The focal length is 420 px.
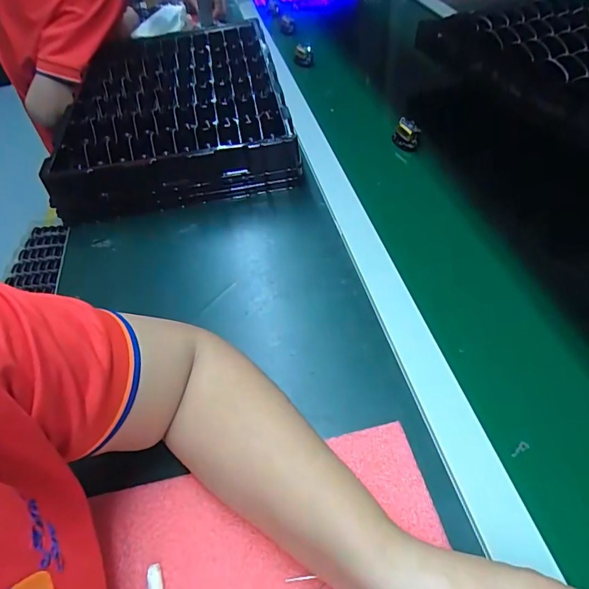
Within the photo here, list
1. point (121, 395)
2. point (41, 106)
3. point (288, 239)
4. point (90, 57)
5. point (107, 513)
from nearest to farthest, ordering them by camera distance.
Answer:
point (121, 395) < point (107, 513) < point (288, 239) < point (90, 57) < point (41, 106)

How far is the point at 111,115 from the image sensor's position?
2.171ft

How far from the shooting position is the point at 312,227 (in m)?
0.547

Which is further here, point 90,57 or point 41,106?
point 41,106

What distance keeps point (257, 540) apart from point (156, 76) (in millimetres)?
726

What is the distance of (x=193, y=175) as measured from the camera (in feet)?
1.813

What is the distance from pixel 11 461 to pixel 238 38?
2.806ft

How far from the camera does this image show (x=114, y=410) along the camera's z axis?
27.0 centimetres

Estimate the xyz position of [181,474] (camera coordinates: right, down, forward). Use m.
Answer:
(-0.090, 0.143, 0.337)

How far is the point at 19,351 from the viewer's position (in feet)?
0.701

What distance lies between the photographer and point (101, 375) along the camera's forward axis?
25.6cm

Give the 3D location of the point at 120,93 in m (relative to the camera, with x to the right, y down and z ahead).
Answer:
(-0.296, -0.343, 0.721)

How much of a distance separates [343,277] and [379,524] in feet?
0.886

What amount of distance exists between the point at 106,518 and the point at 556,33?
889 millimetres

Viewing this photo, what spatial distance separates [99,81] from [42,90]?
0.567 feet

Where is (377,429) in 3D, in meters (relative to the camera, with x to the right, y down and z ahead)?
(0.068, 0.111, 0.348)

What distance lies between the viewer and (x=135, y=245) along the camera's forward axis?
55.3 centimetres

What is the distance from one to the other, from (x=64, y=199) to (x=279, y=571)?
1.659 feet

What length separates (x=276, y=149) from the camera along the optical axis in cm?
55.2

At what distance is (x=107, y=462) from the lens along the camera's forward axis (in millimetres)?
326

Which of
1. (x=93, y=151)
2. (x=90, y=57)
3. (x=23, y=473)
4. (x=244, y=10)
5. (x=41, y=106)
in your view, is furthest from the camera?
(x=244, y=10)

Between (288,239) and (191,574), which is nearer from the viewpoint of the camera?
(191,574)

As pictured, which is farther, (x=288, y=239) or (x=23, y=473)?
(x=288, y=239)
